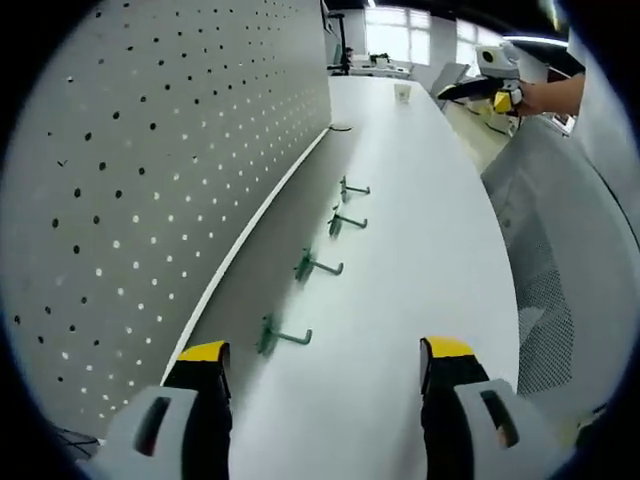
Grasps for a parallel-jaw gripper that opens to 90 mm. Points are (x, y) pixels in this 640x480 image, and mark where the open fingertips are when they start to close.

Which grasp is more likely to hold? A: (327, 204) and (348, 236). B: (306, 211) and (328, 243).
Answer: A

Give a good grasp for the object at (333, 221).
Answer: [[327, 203], [349, 238]]

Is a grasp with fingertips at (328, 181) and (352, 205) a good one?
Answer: No

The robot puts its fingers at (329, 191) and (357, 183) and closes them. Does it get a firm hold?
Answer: Yes

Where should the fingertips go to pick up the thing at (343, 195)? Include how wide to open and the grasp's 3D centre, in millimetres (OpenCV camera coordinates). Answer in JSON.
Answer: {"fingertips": [[334, 179], [359, 203]], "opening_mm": 68, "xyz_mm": [33, -80, 302]}

